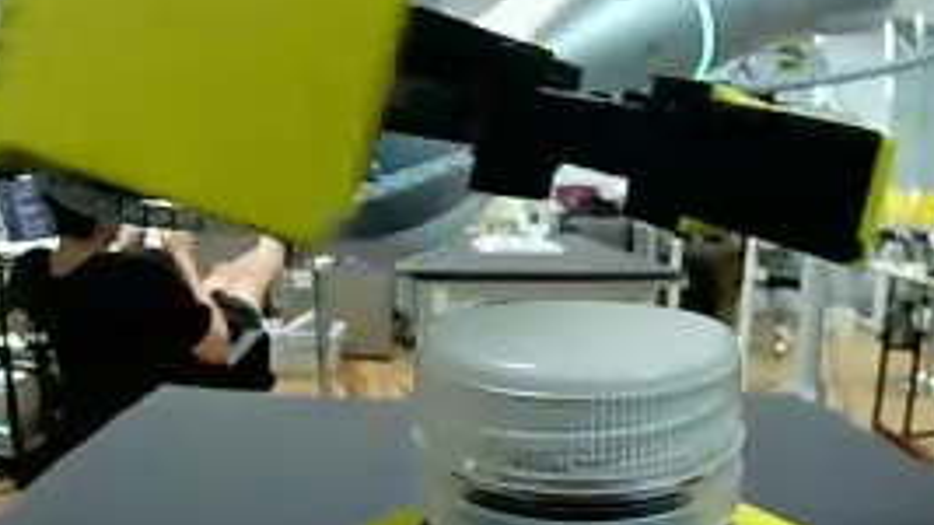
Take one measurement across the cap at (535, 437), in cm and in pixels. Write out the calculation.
Real size: about 4.1 cm
Endpoints: (411, 437), (743, 437)
Apparent size = 743 - 411 = 332 px
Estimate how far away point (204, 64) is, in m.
0.07
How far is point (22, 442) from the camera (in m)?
1.89
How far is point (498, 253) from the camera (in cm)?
187.3
